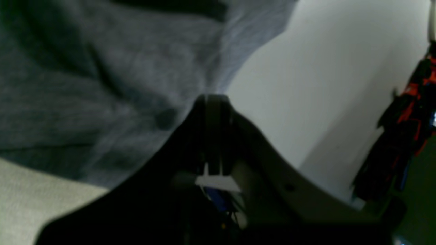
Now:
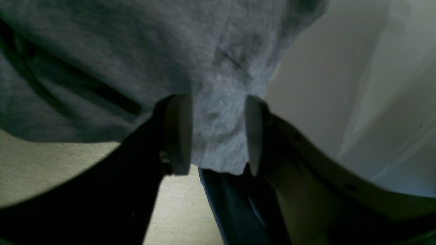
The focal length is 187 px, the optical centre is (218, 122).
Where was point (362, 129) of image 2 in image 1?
[305, 146]
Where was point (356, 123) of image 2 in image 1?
[301, 140]
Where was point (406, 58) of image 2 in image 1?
[341, 85]
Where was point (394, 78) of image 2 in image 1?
[332, 102]
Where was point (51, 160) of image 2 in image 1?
out of view
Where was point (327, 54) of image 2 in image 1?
[289, 66]
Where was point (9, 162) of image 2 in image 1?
out of view
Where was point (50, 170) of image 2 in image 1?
out of view
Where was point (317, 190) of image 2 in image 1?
on the gripper
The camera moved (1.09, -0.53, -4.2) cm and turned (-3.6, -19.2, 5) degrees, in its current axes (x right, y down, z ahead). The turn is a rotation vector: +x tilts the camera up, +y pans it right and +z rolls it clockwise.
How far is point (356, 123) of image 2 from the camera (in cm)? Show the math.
Match in image 1: (301, 140)
Lens distortion: small
Corrected for the turn = (301, 140) rotated by (3.6, 19.2, -5) degrees = (394, 119)
Disparity in x = 394 − 356 = 38 px
Pixels from centre = 394 − 218 = 176 px
Depth = (focal length × move right − pixels from centre × move ahead) / disparity = (187 × 1.09 − 176 × (-4.2)) / 38 = (203.83 − (-739.2)) / 38 = 943.03 / 38 = 24.8 cm
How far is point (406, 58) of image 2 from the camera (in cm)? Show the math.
Match in image 1: (341, 85)
Lens distortion: small
Corrected for the turn = (341, 85) rotated by (3.6, 19.2, -5) degrees = (460, 38)
Disparity in x = 460 − 406 = 54 px
Pixels from centre = 460 − 218 = 242 px
Depth = (focal length × move right − pixels from centre × move ahead) / disparity = (187 × 1.09 − 242 × (-4.2)) / 54 = (203.83 − (-1016.4)) / 54 = 1220.23 / 54 = 22.6 cm
